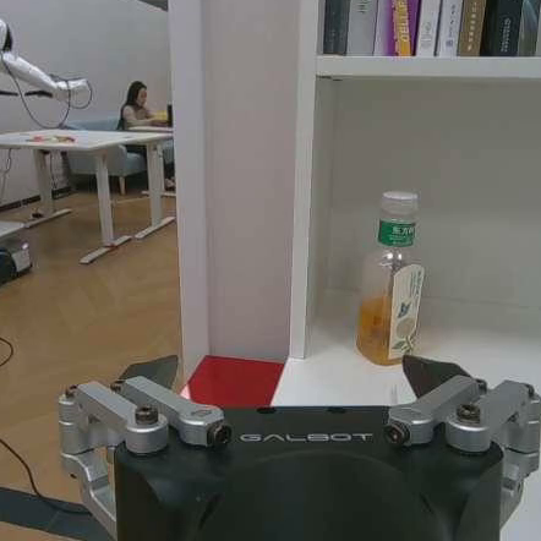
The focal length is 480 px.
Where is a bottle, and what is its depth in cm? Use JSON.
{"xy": [393, 278], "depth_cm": 53.5}
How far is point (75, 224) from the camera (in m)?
3.86
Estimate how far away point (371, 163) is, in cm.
72.5
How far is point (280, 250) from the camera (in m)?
0.81
